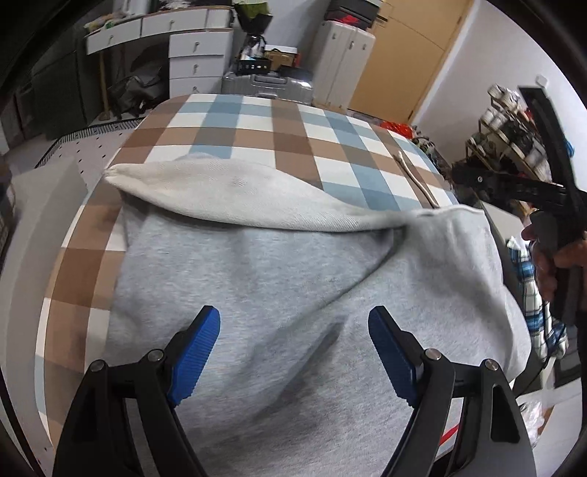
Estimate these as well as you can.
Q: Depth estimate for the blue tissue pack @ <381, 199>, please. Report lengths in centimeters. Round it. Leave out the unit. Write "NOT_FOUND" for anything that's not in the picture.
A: NOT_FOUND
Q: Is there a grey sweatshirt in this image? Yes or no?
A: Yes.
